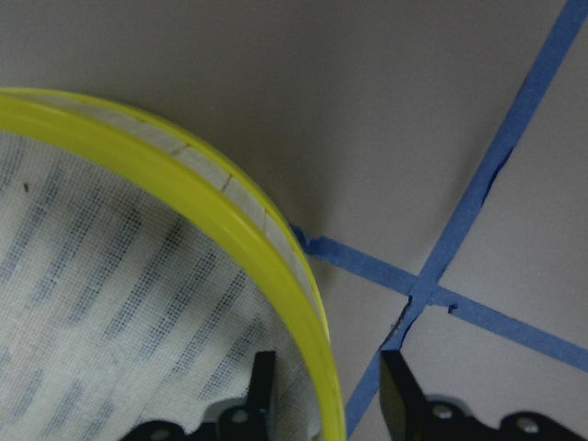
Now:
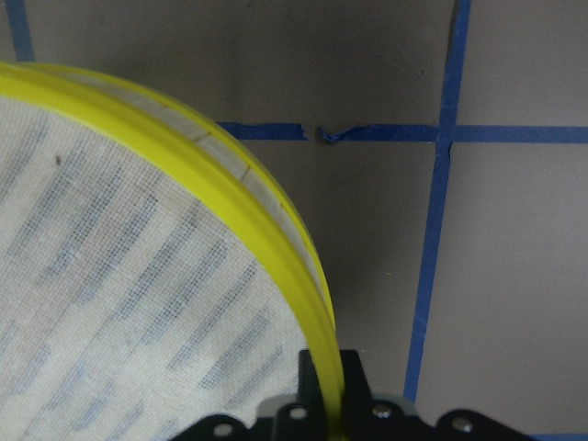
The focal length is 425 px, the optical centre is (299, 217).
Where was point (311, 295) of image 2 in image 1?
moved
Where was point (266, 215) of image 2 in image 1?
moved
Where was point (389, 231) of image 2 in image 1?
out of view
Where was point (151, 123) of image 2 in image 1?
moved
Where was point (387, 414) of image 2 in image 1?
on the gripper
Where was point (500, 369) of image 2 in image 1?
out of view
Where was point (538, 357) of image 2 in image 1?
out of view
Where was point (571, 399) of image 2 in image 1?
out of view
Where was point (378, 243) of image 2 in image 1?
out of view
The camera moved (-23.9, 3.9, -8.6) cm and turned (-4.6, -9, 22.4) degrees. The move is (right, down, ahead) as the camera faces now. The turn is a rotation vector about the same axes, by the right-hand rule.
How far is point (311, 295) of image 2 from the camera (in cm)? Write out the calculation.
Match in image 1: it moved, so can't triangulate
Depth by eye ≈ 11.3 cm
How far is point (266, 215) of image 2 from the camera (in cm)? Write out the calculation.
Match in image 1: it moved, so can't triangulate
Depth by eye ≈ 11.0 cm
